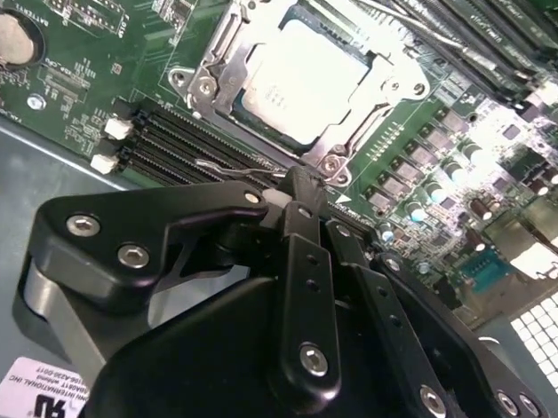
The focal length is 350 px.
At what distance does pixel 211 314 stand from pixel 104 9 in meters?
0.14

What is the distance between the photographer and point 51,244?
6.6 cm

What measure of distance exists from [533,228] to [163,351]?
20.0 cm

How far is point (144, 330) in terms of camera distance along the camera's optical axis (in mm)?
69

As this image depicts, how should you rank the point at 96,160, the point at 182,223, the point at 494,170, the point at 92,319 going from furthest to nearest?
the point at 494,170 > the point at 96,160 > the point at 182,223 > the point at 92,319

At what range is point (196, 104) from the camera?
0.16 meters

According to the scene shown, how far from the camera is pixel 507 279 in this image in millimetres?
206

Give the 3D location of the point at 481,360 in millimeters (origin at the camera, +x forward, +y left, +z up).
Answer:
(88, -51, -38)

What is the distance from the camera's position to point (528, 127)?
17.2 cm

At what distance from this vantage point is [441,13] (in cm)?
14.3

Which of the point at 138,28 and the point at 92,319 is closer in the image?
the point at 92,319

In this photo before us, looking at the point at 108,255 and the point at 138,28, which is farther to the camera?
the point at 138,28

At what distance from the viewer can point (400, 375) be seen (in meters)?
0.07

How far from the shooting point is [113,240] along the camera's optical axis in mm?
72

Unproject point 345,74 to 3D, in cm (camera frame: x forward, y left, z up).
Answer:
(15.2, -2.9, 5.8)

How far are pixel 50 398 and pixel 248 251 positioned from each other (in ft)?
0.24

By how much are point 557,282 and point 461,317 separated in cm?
5.3
